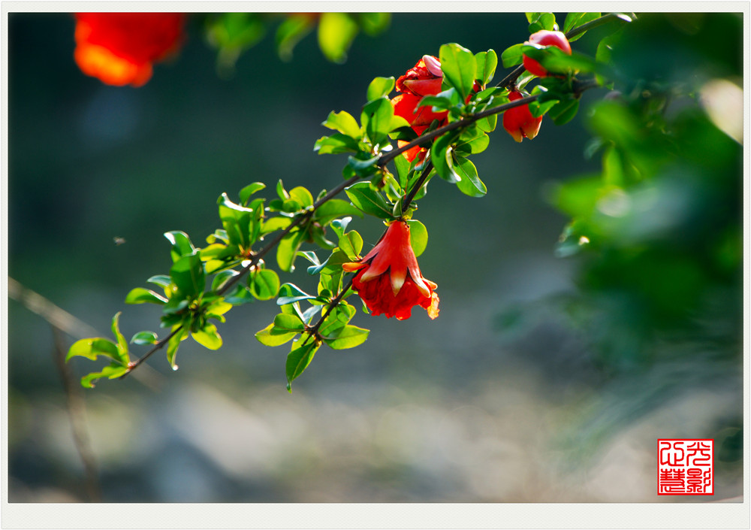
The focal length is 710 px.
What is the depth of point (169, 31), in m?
0.28
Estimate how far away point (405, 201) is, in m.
0.37
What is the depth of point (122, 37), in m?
0.29
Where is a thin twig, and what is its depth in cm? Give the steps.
Pixel: (341, 189)
Edges: (123, 377), (589, 87)
Size in pixels = sqrt((589 - 123)^2 + (377 - 87)^2) = 549 px
Actual size: about 26.0 cm
Distance = focal length * actual size / size in pixels = 710 * 26.0 / 549 = 33.6 cm
